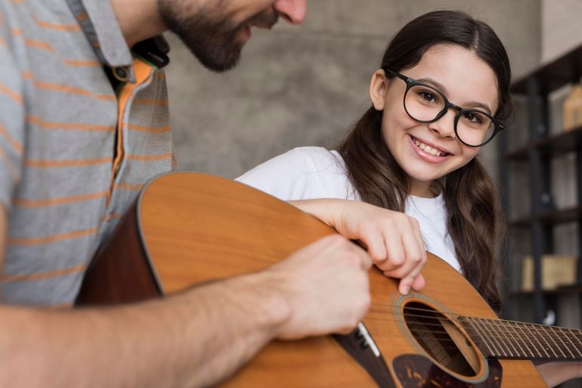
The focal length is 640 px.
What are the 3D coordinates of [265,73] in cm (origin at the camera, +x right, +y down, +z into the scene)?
(-17, -82, 436)

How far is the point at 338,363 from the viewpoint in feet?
3.00

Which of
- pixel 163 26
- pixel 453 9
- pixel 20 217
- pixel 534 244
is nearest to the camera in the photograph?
pixel 20 217

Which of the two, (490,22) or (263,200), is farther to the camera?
(490,22)

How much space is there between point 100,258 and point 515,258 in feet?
13.4

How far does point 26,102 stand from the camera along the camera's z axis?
0.78m

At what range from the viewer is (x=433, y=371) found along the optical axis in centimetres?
105

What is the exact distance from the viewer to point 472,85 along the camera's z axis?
1650 millimetres

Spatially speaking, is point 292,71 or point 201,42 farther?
point 292,71

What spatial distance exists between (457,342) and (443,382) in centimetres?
20

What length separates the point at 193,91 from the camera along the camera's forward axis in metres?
4.21

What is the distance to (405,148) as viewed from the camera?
1720 millimetres

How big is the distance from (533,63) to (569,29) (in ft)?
1.29

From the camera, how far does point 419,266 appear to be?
124 centimetres

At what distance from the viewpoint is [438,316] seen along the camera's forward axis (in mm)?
1267

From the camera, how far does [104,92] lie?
94cm

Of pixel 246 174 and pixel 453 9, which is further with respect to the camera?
pixel 453 9

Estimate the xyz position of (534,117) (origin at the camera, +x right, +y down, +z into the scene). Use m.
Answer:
(1.61, -0.51, 4.23)

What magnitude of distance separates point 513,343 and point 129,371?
2.99 feet

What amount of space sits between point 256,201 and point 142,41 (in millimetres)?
336

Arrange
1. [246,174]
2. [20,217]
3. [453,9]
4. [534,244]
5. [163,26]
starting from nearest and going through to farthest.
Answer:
[20,217], [163,26], [246,174], [453,9], [534,244]

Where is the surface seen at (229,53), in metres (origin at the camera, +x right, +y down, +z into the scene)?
(-0.10, -0.23, 1.07)

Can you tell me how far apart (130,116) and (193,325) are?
1.58 ft
